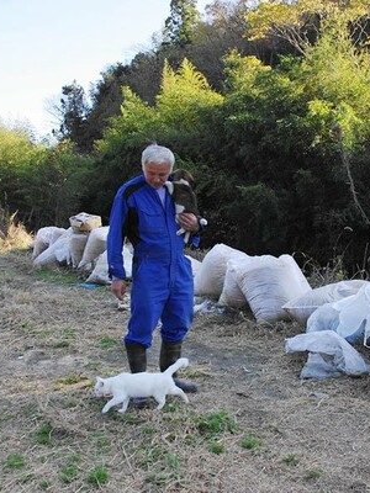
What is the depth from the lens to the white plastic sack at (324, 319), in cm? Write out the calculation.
Opposite edges: (306, 322), (339, 322)
Physical size parallel to the image plane ≈ 21.8 cm
Size in the image = 339 − 306 = 33 px
Focal length ≈ 560 px
Depth = focal length × physical size / size in the image = 560 × 21.8 / 33 = 369.9 cm
